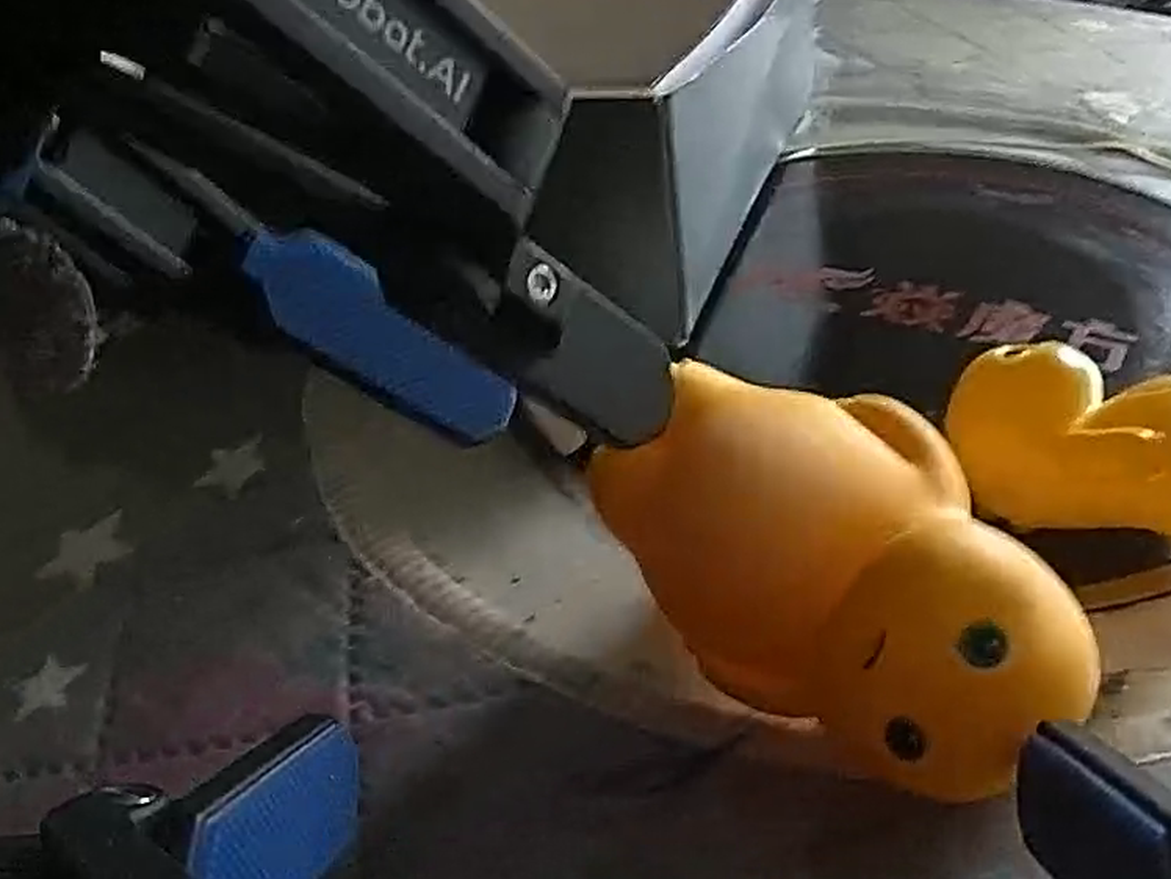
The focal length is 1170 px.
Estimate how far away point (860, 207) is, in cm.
37.0
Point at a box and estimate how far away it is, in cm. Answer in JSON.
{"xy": [637, 19], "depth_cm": 43.3}
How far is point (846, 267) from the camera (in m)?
0.337
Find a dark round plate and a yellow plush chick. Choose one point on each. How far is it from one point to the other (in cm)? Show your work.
Dark round plate: at (882, 267), depth ≈ 33.8 cm
Yellow plush chick: at (811, 542), depth ≈ 17.5 cm
Gap in the image plane ≈ 7.8 cm
Depth gap = 33.8 − 17.5 = 16.3 cm
Straight-line distance = √(gap in the image plane² + depth gap²) = √(7.8² + 16.3²) = 18.1 cm
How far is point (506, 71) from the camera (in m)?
0.119
